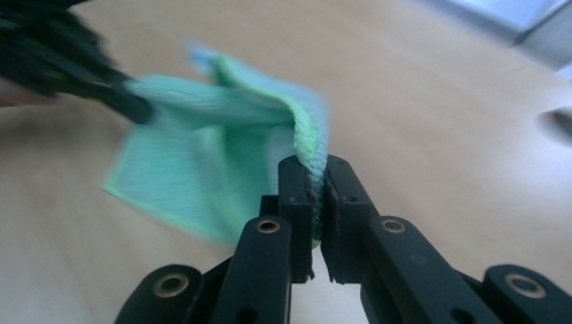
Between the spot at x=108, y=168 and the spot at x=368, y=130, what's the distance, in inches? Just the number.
9.4
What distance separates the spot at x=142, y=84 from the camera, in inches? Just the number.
8.5
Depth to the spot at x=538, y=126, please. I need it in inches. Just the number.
11.3
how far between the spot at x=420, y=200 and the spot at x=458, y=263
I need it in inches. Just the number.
2.1
